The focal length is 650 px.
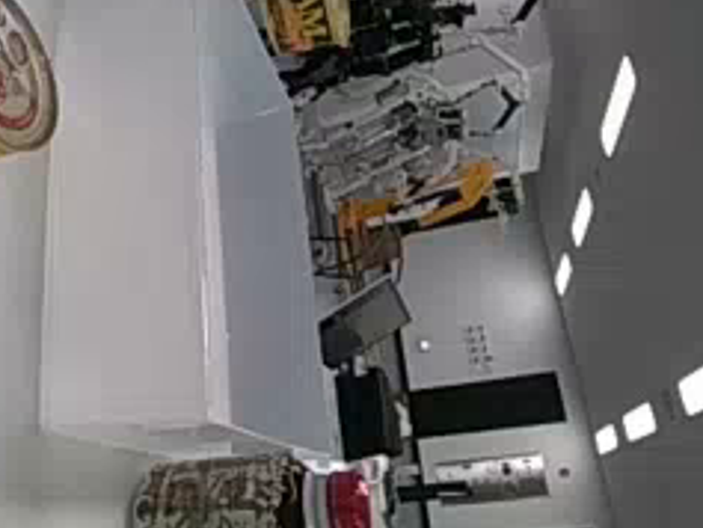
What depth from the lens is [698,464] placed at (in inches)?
207.28

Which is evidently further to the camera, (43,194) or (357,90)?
(357,90)

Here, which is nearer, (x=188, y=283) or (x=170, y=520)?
(x=188, y=283)

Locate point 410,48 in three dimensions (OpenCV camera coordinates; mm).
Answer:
(274, -1040, 3178)

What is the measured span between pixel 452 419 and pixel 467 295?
181.6cm

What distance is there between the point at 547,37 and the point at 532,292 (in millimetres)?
3245

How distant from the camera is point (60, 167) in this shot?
1.089 ft

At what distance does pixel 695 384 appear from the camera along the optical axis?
16.801 ft

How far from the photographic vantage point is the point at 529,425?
914.9cm

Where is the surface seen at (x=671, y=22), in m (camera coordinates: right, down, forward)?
(2.074, -1.590, 4.526)

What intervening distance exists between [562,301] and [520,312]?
54.2 centimetres

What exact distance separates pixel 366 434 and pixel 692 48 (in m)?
3.929

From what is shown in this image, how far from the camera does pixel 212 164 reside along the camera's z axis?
61.8 cm

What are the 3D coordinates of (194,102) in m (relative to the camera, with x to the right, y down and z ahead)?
(-0.081, -0.083, 0.322)

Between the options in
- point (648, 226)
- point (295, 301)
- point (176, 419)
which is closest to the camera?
point (176, 419)

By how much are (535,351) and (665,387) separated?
9.957ft

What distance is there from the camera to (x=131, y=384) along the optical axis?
277 millimetres

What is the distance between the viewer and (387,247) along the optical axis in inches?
240.66

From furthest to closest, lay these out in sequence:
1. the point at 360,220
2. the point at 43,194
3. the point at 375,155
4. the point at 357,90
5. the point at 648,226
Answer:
the point at 360,220
the point at 648,226
the point at 375,155
the point at 357,90
the point at 43,194

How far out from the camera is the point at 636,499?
22.978 feet

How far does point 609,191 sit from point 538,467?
4415mm

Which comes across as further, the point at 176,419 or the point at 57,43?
the point at 57,43

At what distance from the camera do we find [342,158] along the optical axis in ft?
15.945
